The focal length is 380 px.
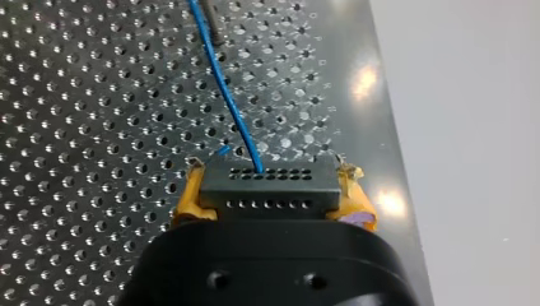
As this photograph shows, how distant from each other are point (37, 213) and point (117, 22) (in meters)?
0.177

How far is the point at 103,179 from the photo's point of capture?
0.326m

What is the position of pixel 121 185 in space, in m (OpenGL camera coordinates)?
(-0.127, -0.018, -0.325)

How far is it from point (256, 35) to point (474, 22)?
201 millimetres

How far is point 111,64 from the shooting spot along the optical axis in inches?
13.32

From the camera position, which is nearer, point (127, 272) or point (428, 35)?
point (127, 272)

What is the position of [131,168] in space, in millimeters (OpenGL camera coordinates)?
(-118, -4, -326)

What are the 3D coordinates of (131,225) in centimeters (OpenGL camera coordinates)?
(-11.7, -5.1, -32.2)

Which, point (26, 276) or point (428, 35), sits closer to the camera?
point (26, 276)

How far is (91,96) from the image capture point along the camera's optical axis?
333mm

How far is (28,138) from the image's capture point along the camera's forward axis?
1.081 feet

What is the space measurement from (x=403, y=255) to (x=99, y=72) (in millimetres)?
304

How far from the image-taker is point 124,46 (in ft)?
1.105

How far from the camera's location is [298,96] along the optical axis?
1.086 ft

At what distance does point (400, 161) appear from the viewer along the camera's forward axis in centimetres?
33.3

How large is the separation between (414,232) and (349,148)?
0.091 metres

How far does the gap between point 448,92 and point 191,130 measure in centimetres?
23.1

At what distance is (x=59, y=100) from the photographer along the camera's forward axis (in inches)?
13.08

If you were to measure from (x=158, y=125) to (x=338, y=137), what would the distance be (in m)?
0.154

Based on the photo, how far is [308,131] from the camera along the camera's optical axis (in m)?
0.329
